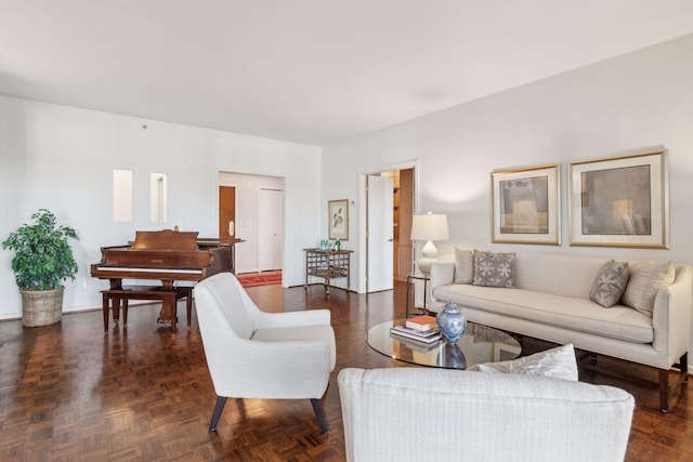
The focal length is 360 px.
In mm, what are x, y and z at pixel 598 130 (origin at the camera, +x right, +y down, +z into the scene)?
(2382, -953, 3402)

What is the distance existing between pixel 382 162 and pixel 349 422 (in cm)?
518

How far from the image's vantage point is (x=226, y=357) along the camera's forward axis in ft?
6.56

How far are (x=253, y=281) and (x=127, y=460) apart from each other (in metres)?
5.56

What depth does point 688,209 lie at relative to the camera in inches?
115

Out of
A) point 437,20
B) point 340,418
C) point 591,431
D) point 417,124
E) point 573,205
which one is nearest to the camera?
point 591,431

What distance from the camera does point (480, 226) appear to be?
4.43 m

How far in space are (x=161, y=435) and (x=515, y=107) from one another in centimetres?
437

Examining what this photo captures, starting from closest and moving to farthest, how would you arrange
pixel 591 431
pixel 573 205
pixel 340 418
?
pixel 591 431, pixel 340 418, pixel 573 205

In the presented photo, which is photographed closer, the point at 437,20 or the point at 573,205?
the point at 437,20

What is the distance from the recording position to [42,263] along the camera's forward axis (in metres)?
4.14

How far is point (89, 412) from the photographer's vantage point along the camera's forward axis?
226 cm

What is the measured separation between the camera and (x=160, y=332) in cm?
387

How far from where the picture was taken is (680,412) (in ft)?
7.53

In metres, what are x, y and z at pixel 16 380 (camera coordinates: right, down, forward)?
(-2.47, 1.12, 2.70)

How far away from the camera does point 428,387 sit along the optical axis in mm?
806

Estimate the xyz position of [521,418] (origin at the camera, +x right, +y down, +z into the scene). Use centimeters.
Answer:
(37, 40, 77)

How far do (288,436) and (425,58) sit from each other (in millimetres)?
3206

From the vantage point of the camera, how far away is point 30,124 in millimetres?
4531

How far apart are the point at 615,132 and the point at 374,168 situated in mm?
3311

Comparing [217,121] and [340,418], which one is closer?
[340,418]

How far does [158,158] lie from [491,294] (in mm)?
4918

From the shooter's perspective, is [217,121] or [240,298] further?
[217,121]
